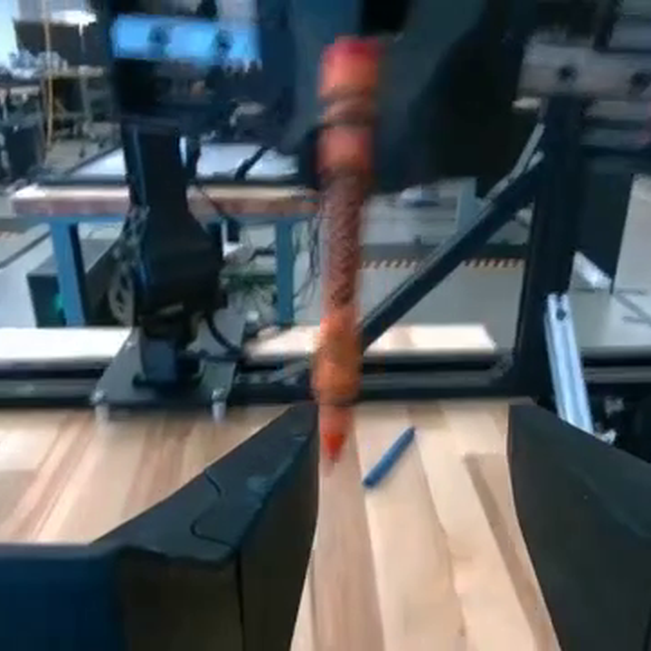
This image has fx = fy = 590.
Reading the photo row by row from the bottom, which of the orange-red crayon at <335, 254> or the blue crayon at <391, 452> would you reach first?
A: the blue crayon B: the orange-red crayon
A

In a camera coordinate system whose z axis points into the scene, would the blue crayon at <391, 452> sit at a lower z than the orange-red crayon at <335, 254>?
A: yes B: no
B

